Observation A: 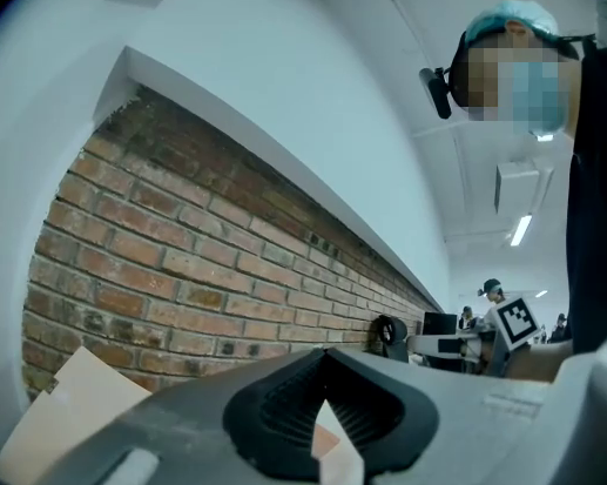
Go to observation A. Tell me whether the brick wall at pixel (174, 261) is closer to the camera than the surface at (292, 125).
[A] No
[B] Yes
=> B
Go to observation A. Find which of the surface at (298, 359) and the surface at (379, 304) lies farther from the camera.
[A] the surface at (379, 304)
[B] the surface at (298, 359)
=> A
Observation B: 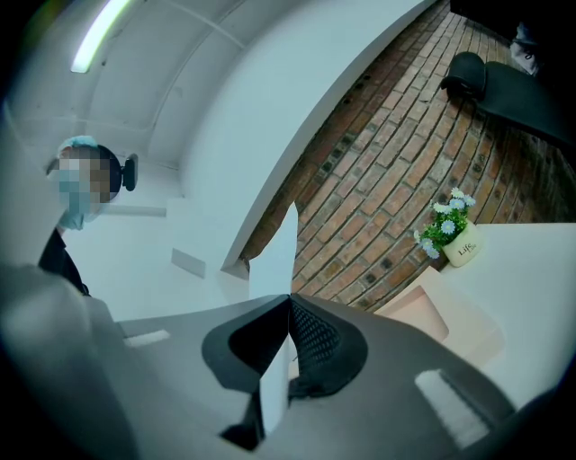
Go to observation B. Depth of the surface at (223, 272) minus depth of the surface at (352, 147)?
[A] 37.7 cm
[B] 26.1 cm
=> B
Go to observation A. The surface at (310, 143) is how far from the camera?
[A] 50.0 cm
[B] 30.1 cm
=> A
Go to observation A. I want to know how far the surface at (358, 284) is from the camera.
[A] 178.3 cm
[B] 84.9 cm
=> B
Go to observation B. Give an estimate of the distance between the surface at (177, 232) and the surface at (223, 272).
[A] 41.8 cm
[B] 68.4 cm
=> A
